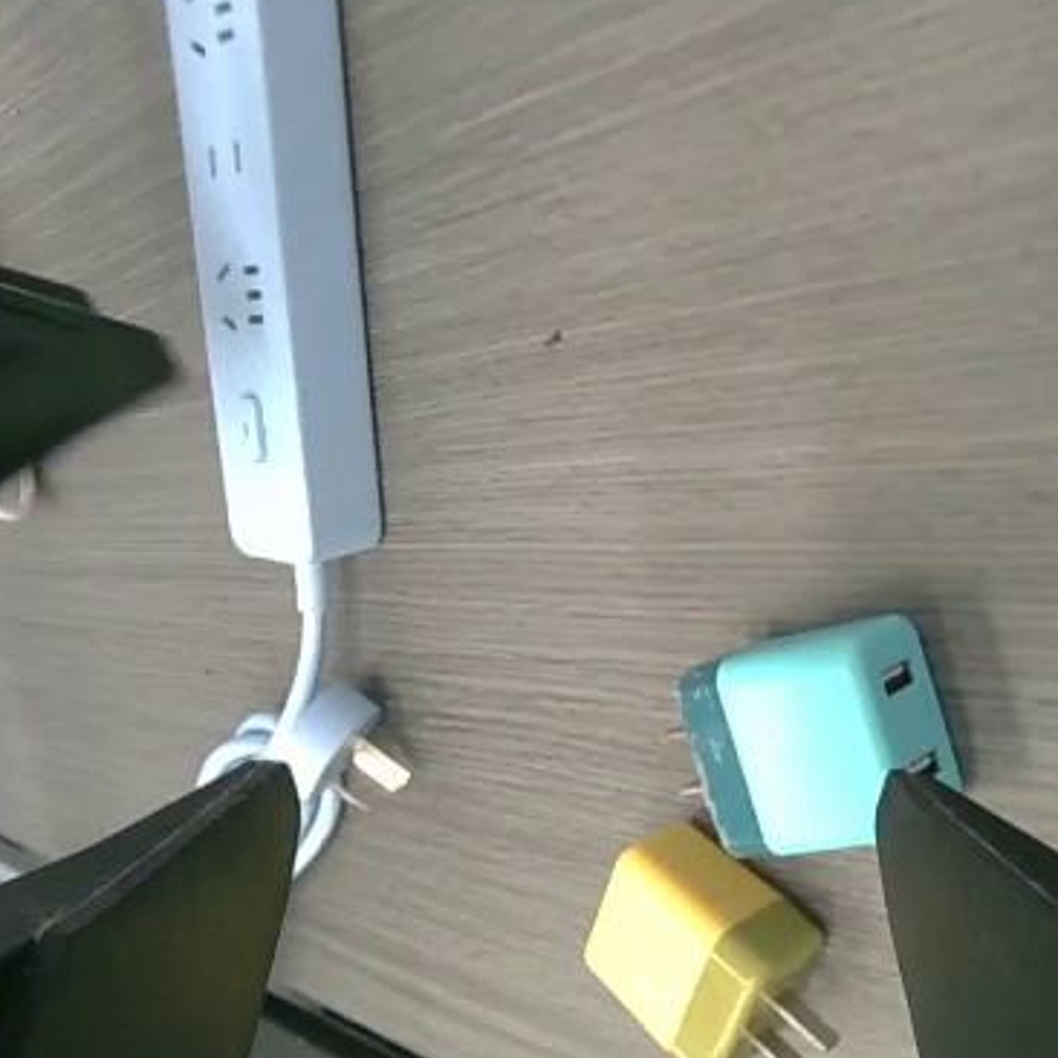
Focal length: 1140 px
Q1. What width must the gripper clear to close on the teal plug at x=802, y=724?
1. 9.3 centimetres
2. 5.0 centimetres
A1. 2

Q2. Which is nearer in depth, the yellow square plug at x=698, y=943 or the teal plug at x=802, y=724?
1. the teal plug
2. the yellow square plug
A2. 1

